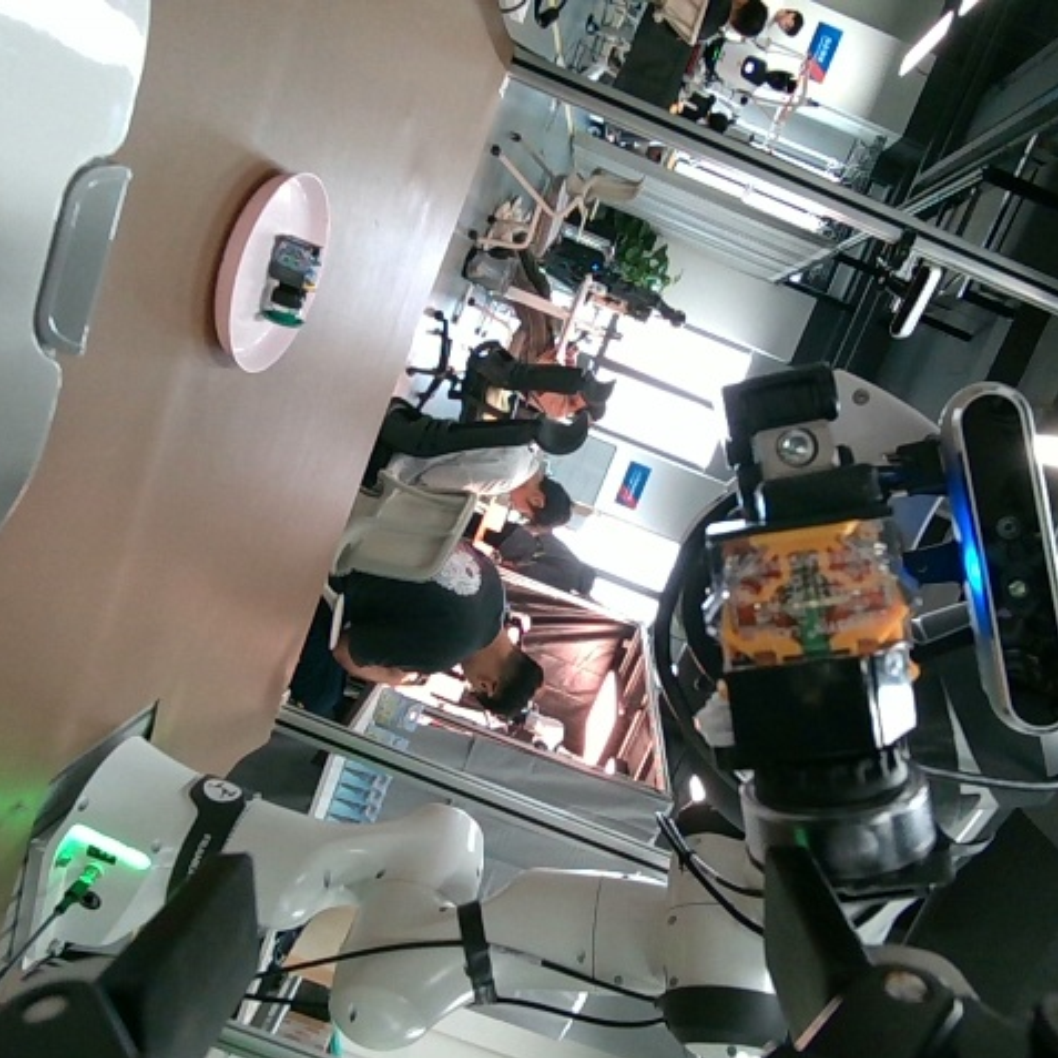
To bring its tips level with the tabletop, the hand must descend 35 cm.
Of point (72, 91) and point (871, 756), point (72, 91) is lower.
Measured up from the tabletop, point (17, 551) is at 0 cm.
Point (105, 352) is 0 cm above the tabletop.
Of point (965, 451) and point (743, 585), point (743, 585) is lower.
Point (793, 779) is 41 cm above the tabletop.
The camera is 33 cm above the tabletop.
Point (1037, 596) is 47 cm above the tabletop.
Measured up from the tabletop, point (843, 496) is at 40 cm.
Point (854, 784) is 42 cm above the tabletop.
